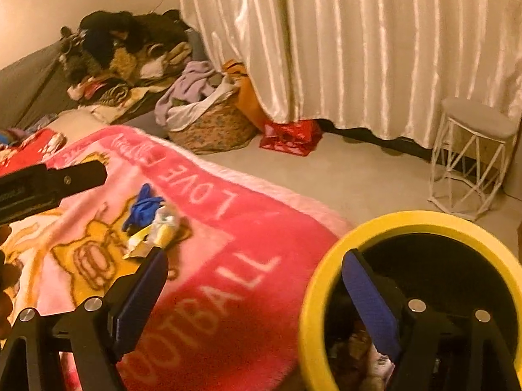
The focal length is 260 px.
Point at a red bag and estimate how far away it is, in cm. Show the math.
Location: (298, 139)
Endpoints: (264, 129), (319, 140)
Span in the image = √((319 − 264)² + (140 − 129)²) = 56 px
Actual span ≈ 34.0 cm
Distance from the camera = focal length × actual span ÷ span in the image = 260 × 34.0 ÷ 56 = 157.9 cm
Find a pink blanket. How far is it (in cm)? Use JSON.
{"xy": [218, 341], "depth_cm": 21.1}
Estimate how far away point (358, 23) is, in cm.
99.8
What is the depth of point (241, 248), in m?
0.304
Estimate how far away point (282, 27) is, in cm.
120.1
